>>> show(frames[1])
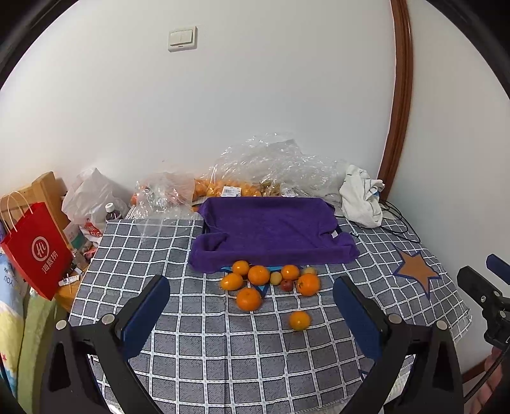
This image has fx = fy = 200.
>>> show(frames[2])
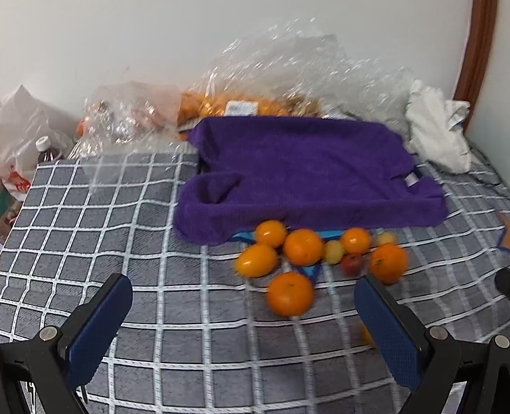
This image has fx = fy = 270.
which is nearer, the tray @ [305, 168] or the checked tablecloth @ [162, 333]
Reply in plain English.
Comparing the tray @ [305, 168] and the checked tablecloth @ [162, 333], the smaller distance from the camera belongs to the checked tablecloth.

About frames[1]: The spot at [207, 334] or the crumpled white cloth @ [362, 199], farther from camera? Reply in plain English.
Between the spot at [207, 334] and the crumpled white cloth @ [362, 199], the more distant from the lens is the crumpled white cloth @ [362, 199].

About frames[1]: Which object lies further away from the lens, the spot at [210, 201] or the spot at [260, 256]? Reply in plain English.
Between the spot at [210, 201] and the spot at [260, 256], the object deeper in the scene is the spot at [210, 201].

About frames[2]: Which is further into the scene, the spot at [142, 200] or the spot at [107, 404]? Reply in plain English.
Comparing the spot at [142, 200] with the spot at [107, 404], the object at greater depth is the spot at [142, 200].

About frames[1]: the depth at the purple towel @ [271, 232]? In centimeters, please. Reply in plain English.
The picture puts the purple towel @ [271, 232] at a depth of 47.5 cm.

